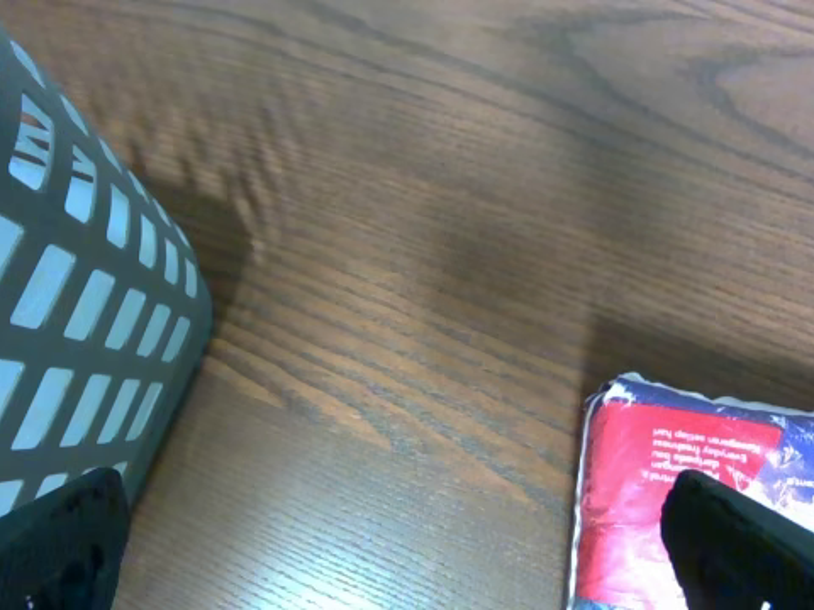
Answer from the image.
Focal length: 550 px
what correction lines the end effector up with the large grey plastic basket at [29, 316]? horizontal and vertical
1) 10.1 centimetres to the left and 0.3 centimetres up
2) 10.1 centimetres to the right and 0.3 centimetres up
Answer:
1
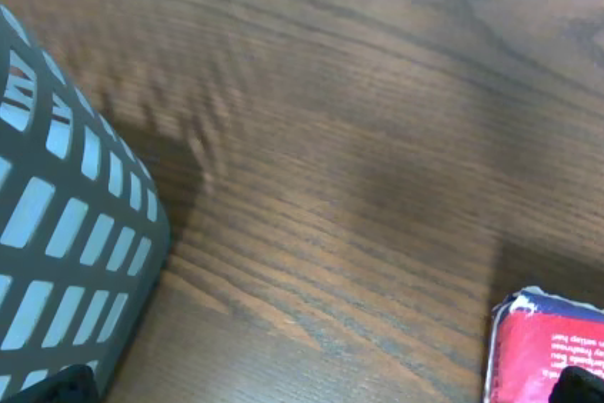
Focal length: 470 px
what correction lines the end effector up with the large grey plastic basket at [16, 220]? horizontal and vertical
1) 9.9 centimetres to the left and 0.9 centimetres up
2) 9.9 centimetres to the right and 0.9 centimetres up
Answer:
1
